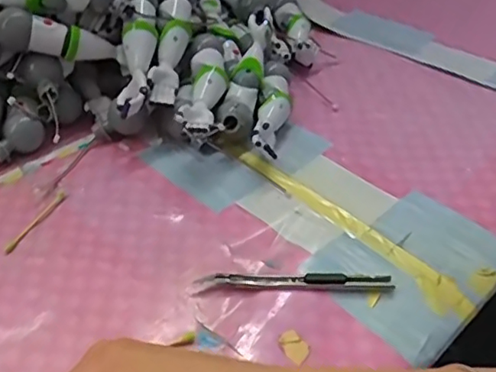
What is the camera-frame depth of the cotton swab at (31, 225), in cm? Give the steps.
Edges: (64, 192), (5, 254)
Actual size across the line of sight ~ 6.8 cm
Apparent size = sqrt((64 - 5)**2 + (254 - 192)**2) = 86 px
Focal length ~ 580 px
Depth = focal length * actual size / apparent size = 580 * 6.8 / 86 = 45.9 cm
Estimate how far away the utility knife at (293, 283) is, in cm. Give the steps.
Edges: (194, 281), (391, 281)
Actual size across the line of sight ~ 13.9 cm
Apparent size = 391 - 194 = 197 px
Depth = focal length * actual size / apparent size = 580 * 13.9 / 197 = 40.9 cm
